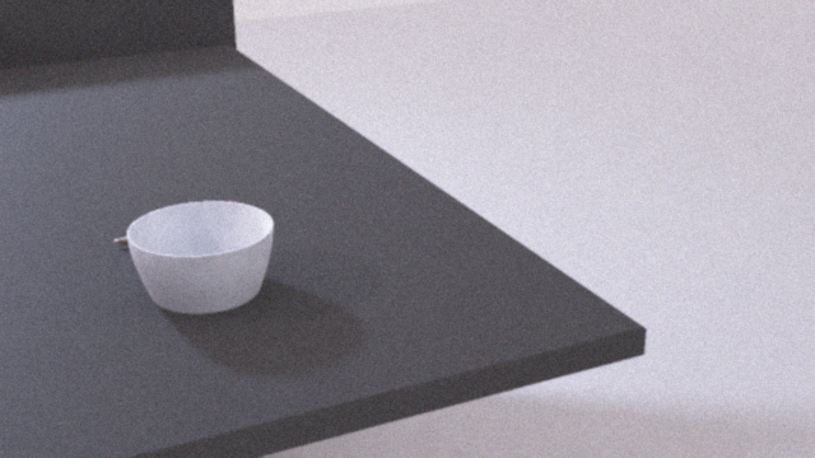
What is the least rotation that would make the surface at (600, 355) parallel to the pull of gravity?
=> 0°
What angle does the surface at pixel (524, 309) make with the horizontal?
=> 0°
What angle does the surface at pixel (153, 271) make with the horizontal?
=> 79°
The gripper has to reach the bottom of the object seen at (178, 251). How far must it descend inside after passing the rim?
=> 6.3cm
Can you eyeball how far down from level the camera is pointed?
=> 23°
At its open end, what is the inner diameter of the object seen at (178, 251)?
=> 13.3cm
